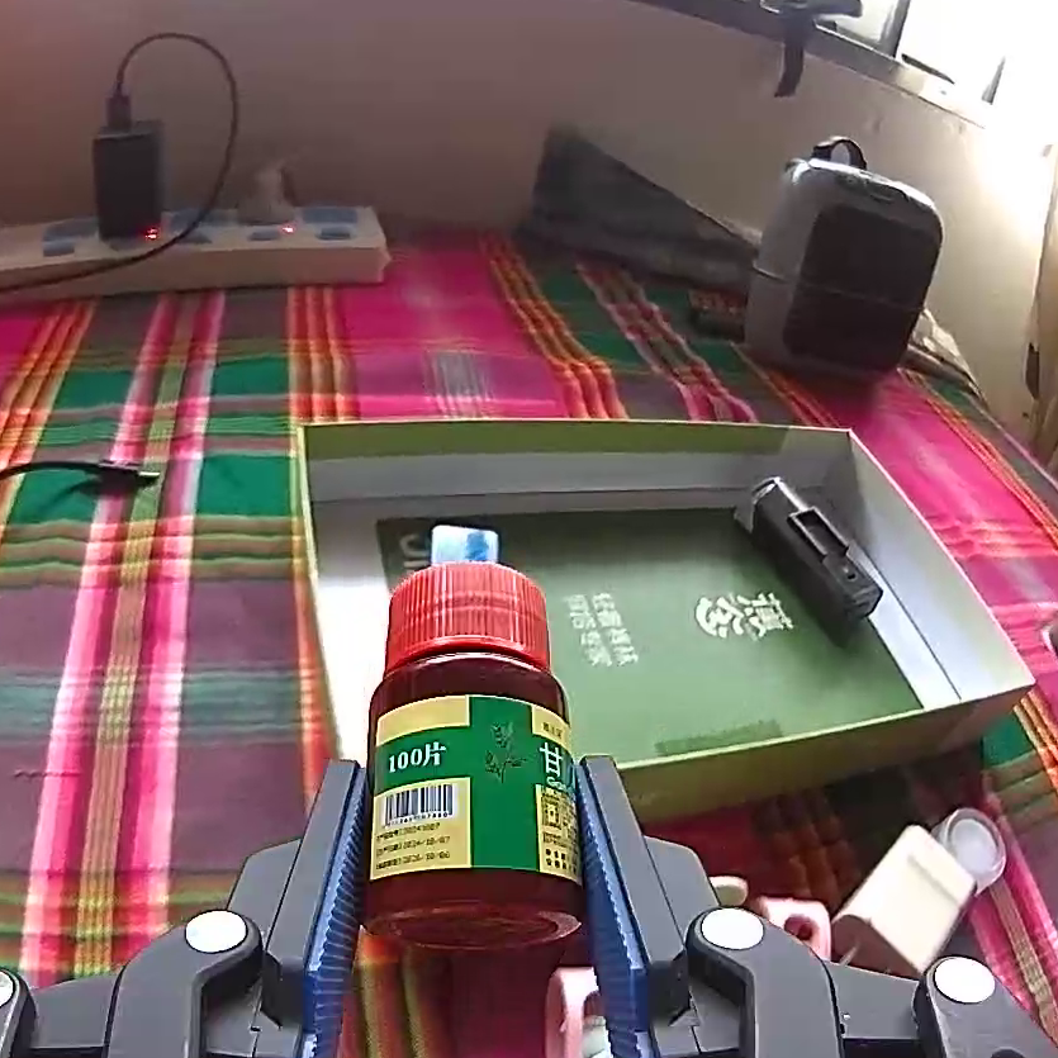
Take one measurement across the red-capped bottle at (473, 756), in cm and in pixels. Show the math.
Real span ≈ 2.9 cm
Edges: (368, 756), (570, 756)
Apparent span = 570 - 368 = 202 px
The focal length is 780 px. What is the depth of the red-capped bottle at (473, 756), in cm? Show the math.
Depth = focal length × real span / apparent span = 780 × 2.9 / 202 = 11.2 cm
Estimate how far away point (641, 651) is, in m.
0.255
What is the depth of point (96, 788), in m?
0.194
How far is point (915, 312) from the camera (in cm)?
40.6
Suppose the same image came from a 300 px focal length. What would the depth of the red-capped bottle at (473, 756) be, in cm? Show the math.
Depth = focal length × real span / apparent span = 300 × 2.9 / 202 = 4.3 cm
